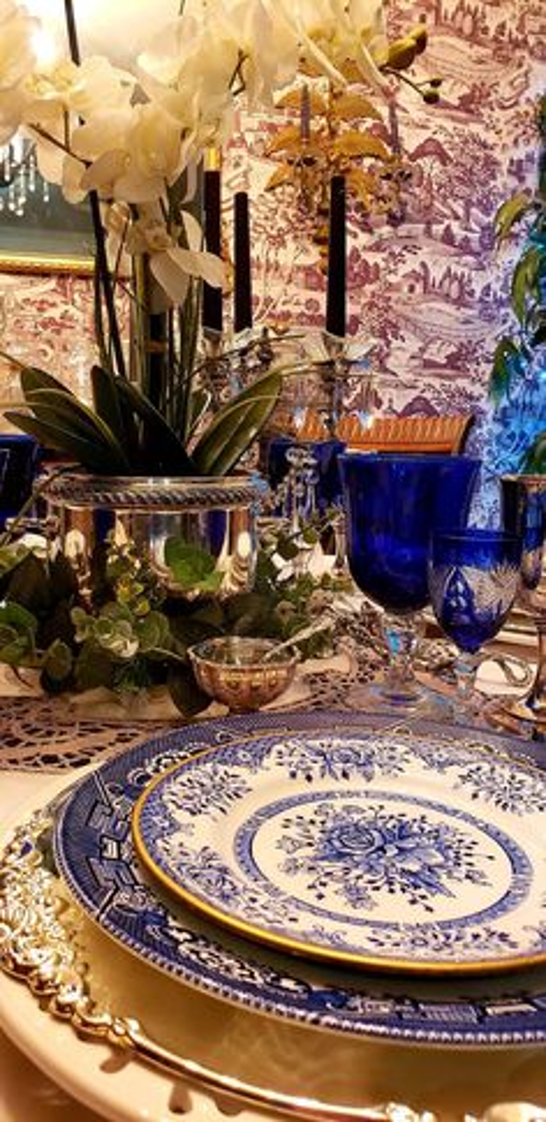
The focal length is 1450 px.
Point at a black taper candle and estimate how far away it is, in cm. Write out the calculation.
Pixel: (336, 262)
Edges: (336, 334), (338, 176)
Size in pixels = sqrt((338 - 336)**2 + (334 - 176)**2) = 158 px
Actual size ~ 17.1 cm
Distance from the camera = focal length * actual size / size in pixels = 1450 * 17.1 / 158 = 156.9 cm
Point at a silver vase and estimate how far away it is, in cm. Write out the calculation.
Pixel: (158, 523)
Edges: (47, 514), (255, 530)
Size in pixels = sqrt((255 - 47)**2 + (530 - 514)**2) = 209 px
Actual size ~ 16.4 cm
Distance from the camera = focal length * actual size / size in pixels = 1450 * 16.4 / 209 = 113.8 cm
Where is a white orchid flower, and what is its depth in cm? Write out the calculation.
Pixel: (130, 153)
Edges: (82, 158), (183, 146)
Size in pixels = sqrt((183 - 82)**2 + (158 - 146)**2) = 102 px
Actual size ~ 7.3 cm
Distance from the camera = focal length * actual size / size in pixels = 1450 * 7.3 / 102 = 103.8 cm
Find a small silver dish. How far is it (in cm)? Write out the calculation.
Pixel: (244, 669)
Edges: (193, 667), (292, 674)
Size in pixels = sqrt((292 - 193)**2 + (674 - 667)**2) = 99 px
Actual size ~ 7.5 cm
Distance from the camera = focal length * actual size / size in pixels = 1450 * 7.5 / 99 = 109.8 cm
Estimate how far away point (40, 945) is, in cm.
76.3
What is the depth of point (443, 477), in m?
1.189
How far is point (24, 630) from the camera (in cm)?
110.8
